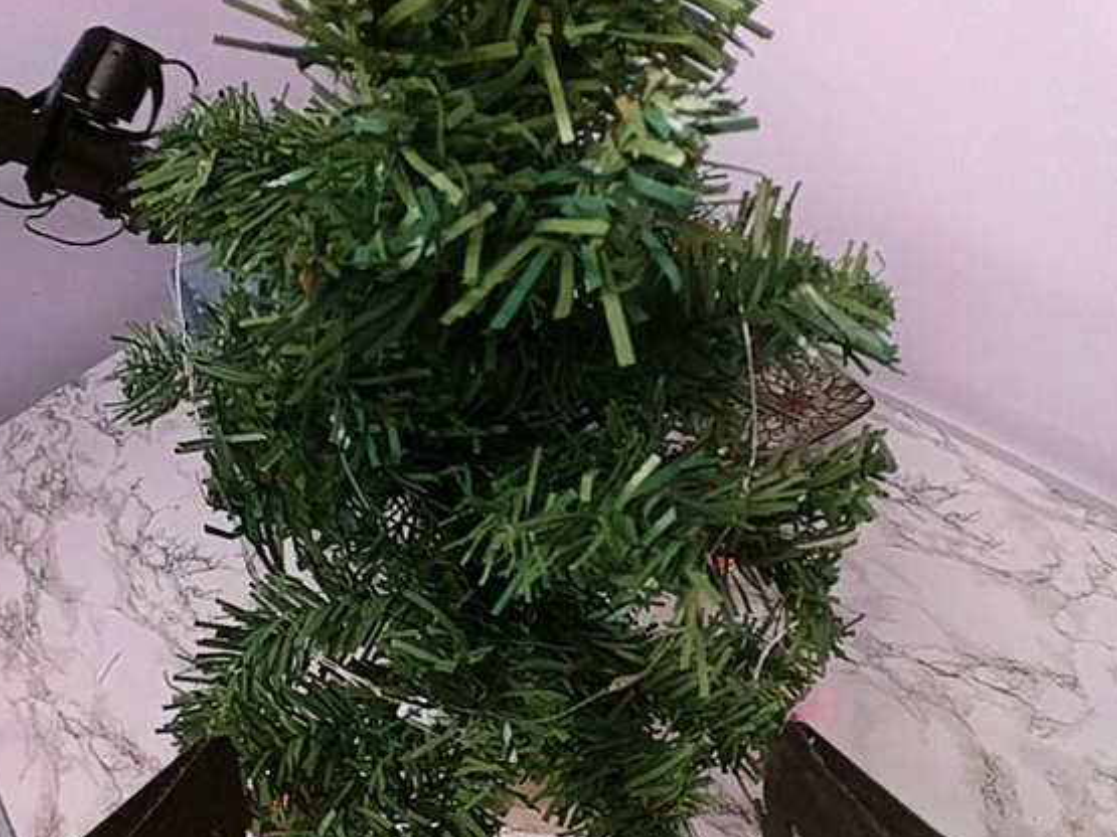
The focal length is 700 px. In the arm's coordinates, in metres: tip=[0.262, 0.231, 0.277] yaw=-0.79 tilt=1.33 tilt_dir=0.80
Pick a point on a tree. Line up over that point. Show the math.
Tree: at (431, 439)
Spot straight below the gripper: below the picture
Gap right in the picture: about -0.013 m
Gap up in the picture: about 0.068 m
Picture right, in the arm's axes = (cos(yaw), sin(yaw)) = (cos(-0.79), sin(-0.79)) = (0.704, -0.710)
Picture up, in the arm's axes = (-sin(yaw), cos(yaw)) = (0.710, 0.704)
Move = gap right * picture right + gap up * picture up = -0.013 * (0.704, -0.710) + 0.068 * (0.710, 0.704) = (0.039, 0.057) m
New position = tip + move = (0.262, 0.231) + (0.039, 0.057) = (0.301, 0.288) m
Length of the move = sqrt(0.039^2 + 0.057^2) = 0.069 m
Lined up before the move (within 0.02 m)? 0.069 >= 0.02, so no
